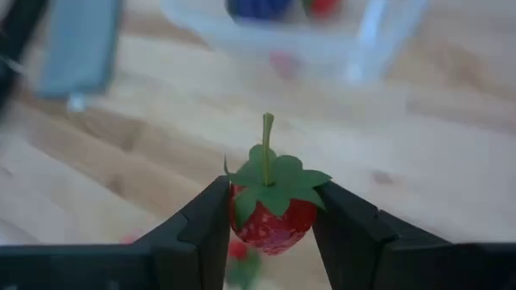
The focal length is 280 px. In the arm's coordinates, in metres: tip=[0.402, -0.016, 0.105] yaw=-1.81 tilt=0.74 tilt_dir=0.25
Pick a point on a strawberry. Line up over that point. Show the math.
Strawberry: at (271, 206)
Where the gripper would land: (270, 184)
Error right in the picture: about 0.006 m
Error up in the picture: about -0.009 m
Picture right, in the arm's axes = (cos(yaw), sin(yaw)) = (cos(-1.81), sin(-1.81)) = (-0.237, -0.972)
Picture up, in the arm's axes = (-sin(yaw), cos(yaw)) = (0.972, -0.237)
Move = error right * picture right + error up * picture up = 0.006 * (-0.237, -0.972) + (-0.009) * (0.972, -0.237) = (-0.010, -0.004) m
New position = tip + move = (0.402, -0.016) + (-0.010, -0.004) = (0.392, -0.020) m
Length of the move = sqrt((-0.010)^2 + (-0.004)^2) = 0.011 m
Lined up already (within 0.02 m)? 0.011 < 0.02, so yes
